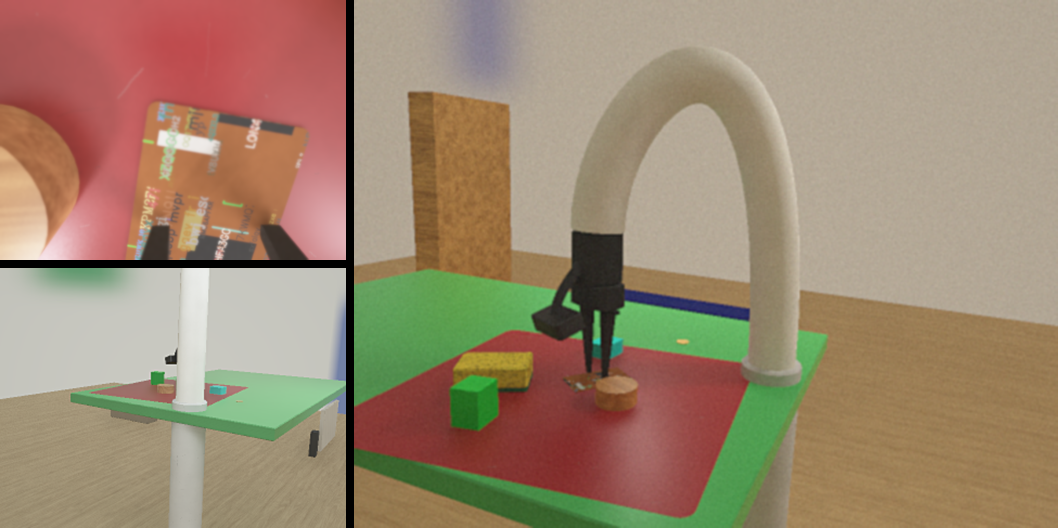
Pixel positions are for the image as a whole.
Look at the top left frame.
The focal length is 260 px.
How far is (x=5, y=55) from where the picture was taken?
0.275ft

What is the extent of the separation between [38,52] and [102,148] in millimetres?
37

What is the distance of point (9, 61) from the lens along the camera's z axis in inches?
3.32

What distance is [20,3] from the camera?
79mm

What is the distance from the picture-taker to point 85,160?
0.306 feet

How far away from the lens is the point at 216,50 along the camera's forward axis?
0.264ft

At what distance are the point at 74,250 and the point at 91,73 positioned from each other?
2.77 inches

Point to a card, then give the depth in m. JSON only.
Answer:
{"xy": [212, 181], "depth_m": 0.093}

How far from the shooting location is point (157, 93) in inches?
3.36

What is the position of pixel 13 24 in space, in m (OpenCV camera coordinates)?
(-0.049, -0.032, 0.081)

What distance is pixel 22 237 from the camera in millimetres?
76

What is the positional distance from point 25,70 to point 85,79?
20 mm

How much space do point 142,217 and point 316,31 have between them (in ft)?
0.277

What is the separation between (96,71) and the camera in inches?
3.31

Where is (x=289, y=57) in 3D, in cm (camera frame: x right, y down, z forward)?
(3.5, -2.2, 8.0)
